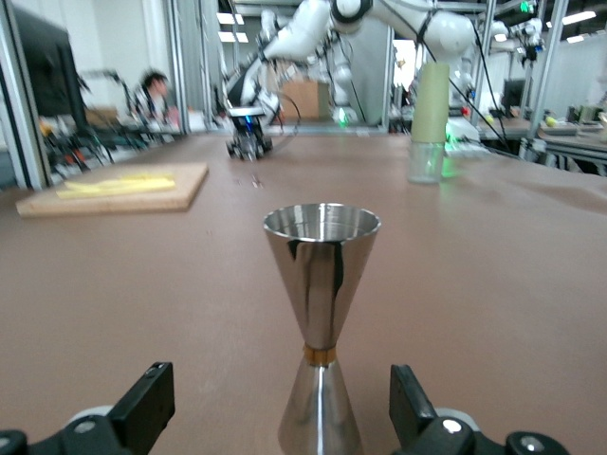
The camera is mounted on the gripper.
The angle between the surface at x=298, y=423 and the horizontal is 61 deg.
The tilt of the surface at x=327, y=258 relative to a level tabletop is 78 deg.
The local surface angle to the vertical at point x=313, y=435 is 37 deg.
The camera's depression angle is 19 deg.
